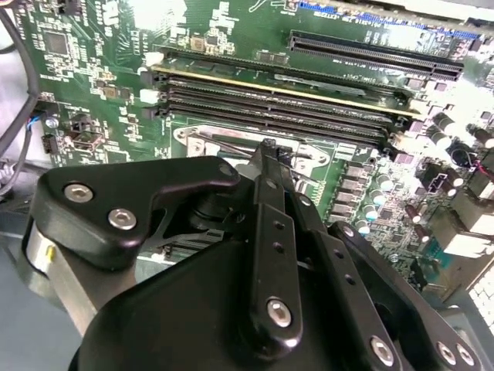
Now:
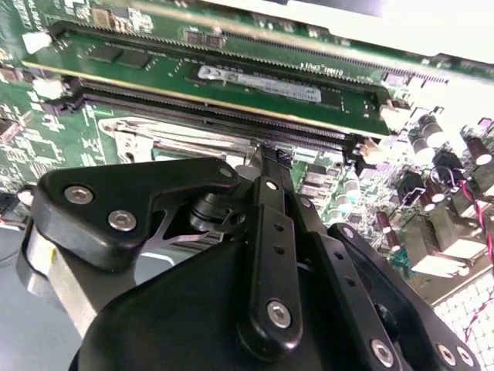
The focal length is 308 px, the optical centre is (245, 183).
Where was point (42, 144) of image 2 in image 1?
[117, 154]
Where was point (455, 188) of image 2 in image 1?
[472, 168]
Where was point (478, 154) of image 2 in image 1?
[486, 139]
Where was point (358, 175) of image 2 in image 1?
[393, 160]
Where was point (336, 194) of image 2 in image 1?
[369, 189]
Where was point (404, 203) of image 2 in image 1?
[430, 190]
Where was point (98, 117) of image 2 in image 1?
[174, 126]
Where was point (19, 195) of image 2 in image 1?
hidden
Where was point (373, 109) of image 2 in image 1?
[403, 102]
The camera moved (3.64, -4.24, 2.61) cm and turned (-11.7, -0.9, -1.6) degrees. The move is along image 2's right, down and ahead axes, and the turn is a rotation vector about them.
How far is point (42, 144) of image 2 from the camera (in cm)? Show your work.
Same point in image 1: (117, 154)
Lens distortion: small
Corrected for the turn = (117, 154) rotated by (11.7, 0.9, 1.6) degrees = (119, 85)
Shift in x = 119 - 42 = 77 px
Pixels from centre = 119 - 245 = -126 px
Depth = (focal length * move right - pixels from centre * move ahead) / shift = (308 * 3.64 - (-126) * 2.61) / 77 = (1121.12 - (-328.86)) / 77 = 1449.98 / 77 = 18.8 cm
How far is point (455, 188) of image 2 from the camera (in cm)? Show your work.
Same point in image 1: (472, 168)
Lens distortion: small
Corrected for the turn = (472, 168) rotated by (11.7, 0.9, 1.6) degrees = (488, 110)
Shift in y = 110 - 188 = -78 px
Pixels from centre = 110 - 183 = -73 px
Depth = (focal length * move down - pixels from centre * move ahead) / shift = (308 * (-4.24) - (-73) * 2.61) / (-78) = (-1305.92 - (-190.53)) / (-78) = -1115.39 / (-78) = 14.3 cm
